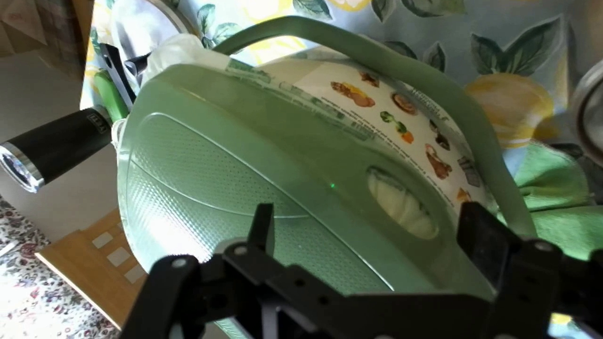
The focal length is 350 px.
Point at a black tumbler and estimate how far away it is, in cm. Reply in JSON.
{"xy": [61, 146], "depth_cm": 59.2}
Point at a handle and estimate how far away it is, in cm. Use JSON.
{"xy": [410, 70], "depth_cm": 22.9}
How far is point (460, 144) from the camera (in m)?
0.238
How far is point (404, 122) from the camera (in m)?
0.213
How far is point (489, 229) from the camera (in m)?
0.134
